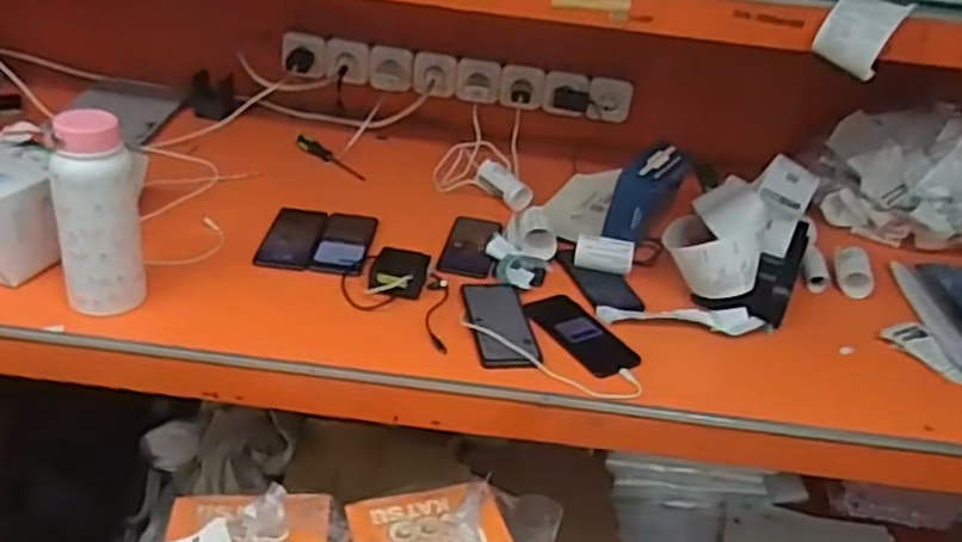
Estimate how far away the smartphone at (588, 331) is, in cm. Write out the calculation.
Edges: (534, 301), (618, 372)
Real size parallel to the image plane ≈ 14.2 cm
Apparent size = √((618 − 534)² + (372 − 301)²) = 110 px
Focal length ≈ 820 px
Depth = focal length × real size / apparent size = 820 × 14.2 / 110 = 105.9 cm
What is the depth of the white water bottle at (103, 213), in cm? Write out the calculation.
Edges: (89, 108), (103, 316)
Real size parallel to the image plane ≈ 24.3 cm
Apparent size = √((103 − 89)² + (316 − 108)²) = 208 px
Depth = focal length × real size / apparent size = 820 × 24.3 / 208 = 95.8 cm
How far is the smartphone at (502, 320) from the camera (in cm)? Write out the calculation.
Edges: (484, 284), (514, 367)
Real size parallel to the image plane ≈ 11.3 cm
Apparent size = √((514 − 484)² + (367 − 284)²) = 88 px
Depth = focal length × real size / apparent size = 820 × 11.3 / 88 = 105.3 cm
